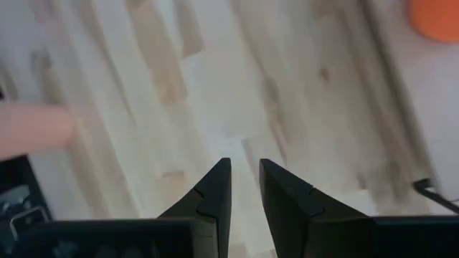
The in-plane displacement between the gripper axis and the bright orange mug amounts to 0.17m to the right and 0.08m up.
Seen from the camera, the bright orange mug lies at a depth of 0.20m.
